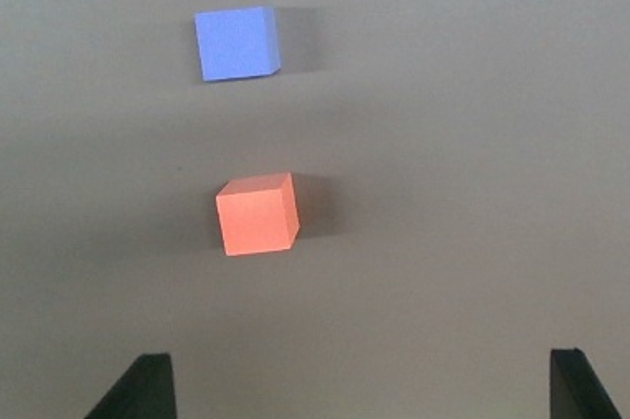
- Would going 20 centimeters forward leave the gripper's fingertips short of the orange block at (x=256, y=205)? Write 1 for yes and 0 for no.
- 1
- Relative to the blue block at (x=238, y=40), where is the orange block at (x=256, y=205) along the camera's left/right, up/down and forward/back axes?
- right by 0.9 centimeters, then down by 14.8 centimeters, then forward by 3.2 centimeters
